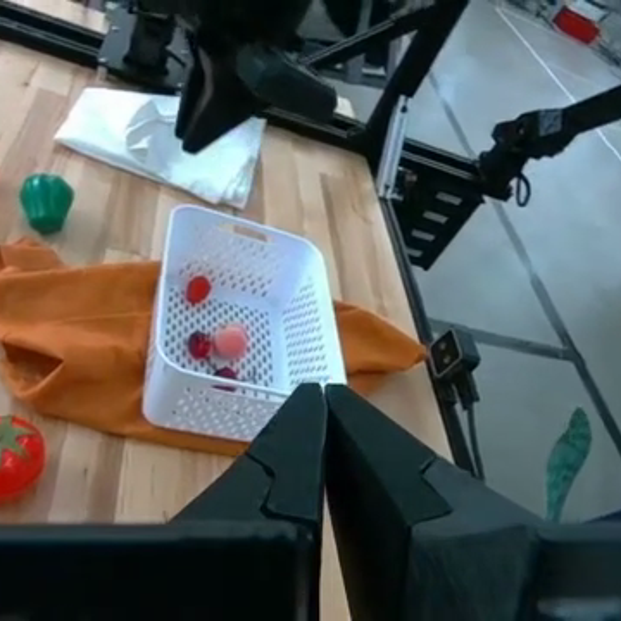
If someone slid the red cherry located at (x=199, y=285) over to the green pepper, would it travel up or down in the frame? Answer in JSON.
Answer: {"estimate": "up"}
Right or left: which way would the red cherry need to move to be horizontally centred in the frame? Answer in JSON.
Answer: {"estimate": "right"}
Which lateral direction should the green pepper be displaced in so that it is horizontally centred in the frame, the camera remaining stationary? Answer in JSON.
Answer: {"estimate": "right"}
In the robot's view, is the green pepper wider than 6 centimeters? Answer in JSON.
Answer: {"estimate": false}
